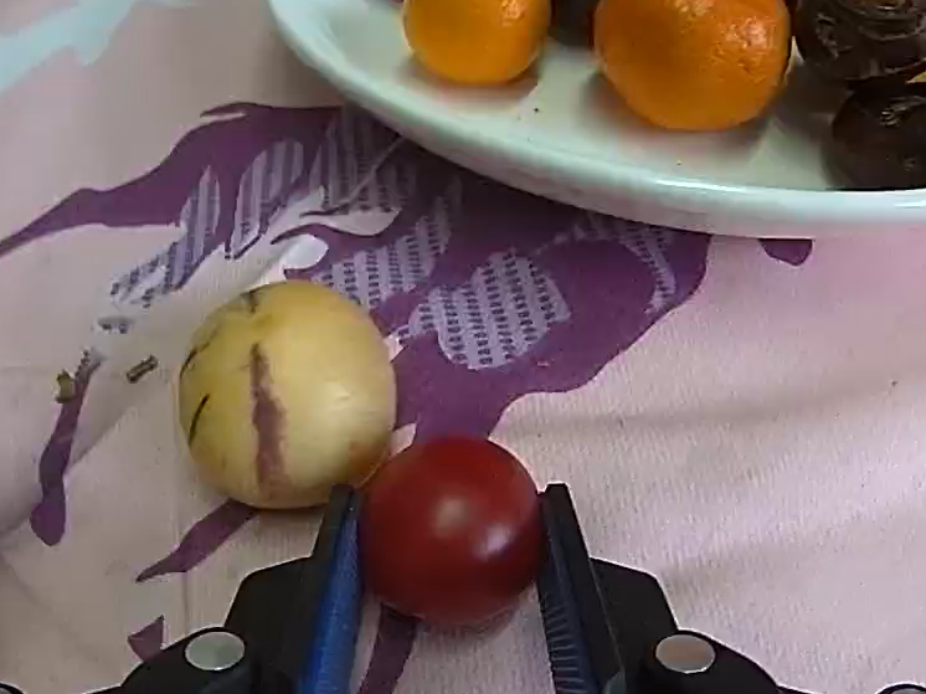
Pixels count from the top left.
(1) Confirm or deny: the round red fruit located at (451, 525) is wider than 10 mm. Answer yes or no.
Solution: Yes
(2) What distance is the round red fruit located at (451, 525) from the camera at? I need it in millimeters.
Solution: 107 mm
